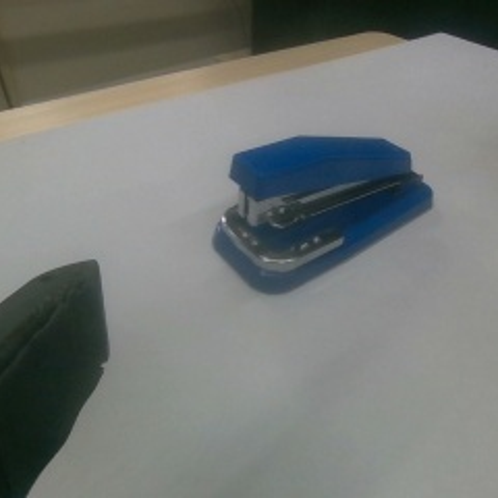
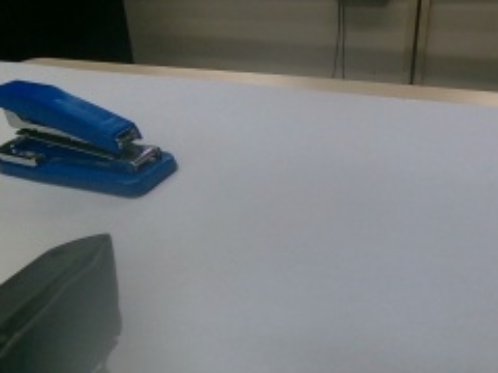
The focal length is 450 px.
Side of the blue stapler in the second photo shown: left.
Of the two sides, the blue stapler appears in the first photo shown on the right.
